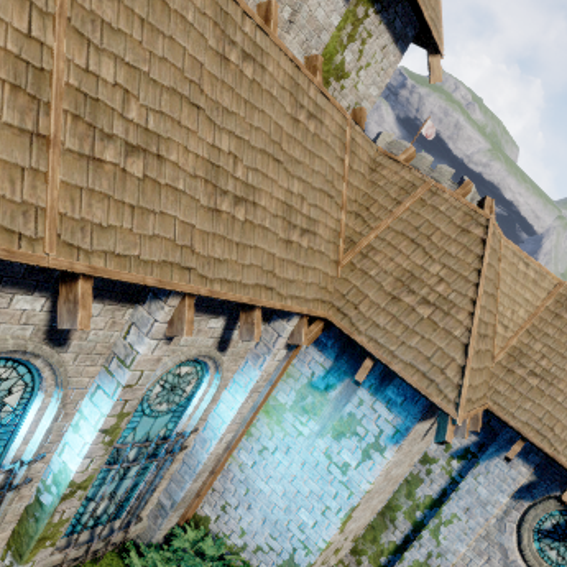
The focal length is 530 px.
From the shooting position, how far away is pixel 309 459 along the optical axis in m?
9.89

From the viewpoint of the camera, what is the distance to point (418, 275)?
9.79m

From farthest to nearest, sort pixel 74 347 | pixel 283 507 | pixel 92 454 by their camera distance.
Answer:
pixel 283 507 > pixel 92 454 > pixel 74 347

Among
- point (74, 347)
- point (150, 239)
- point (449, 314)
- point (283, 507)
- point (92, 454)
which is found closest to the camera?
point (150, 239)

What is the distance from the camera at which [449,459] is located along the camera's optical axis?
11.3 meters

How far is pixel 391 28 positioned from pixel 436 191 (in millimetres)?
4061

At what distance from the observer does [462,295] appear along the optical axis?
944 cm

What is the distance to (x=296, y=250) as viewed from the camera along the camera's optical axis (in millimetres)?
8756

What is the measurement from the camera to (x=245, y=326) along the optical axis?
795cm

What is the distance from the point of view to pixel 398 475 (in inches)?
432

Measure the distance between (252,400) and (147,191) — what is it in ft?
16.0

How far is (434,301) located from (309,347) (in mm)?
2564

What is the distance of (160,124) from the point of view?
244 inches

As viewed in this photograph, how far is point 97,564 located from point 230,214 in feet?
22.2

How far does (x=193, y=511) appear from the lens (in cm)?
1104

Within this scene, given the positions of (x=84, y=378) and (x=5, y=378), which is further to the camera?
(x=84, y=378)

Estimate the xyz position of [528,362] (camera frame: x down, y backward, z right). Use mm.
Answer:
(1753, -11028, 5462)

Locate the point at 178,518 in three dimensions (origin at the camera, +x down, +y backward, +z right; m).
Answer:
(4.72, -10.26, -2.09)

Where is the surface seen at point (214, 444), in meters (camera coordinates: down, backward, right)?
(3.01, -9.61, -1.25)

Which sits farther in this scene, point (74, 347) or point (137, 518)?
point (137, 518)

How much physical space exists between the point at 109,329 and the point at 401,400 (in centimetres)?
510

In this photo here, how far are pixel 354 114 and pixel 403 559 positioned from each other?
10.0 metres

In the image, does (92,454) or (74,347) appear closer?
(74,347)
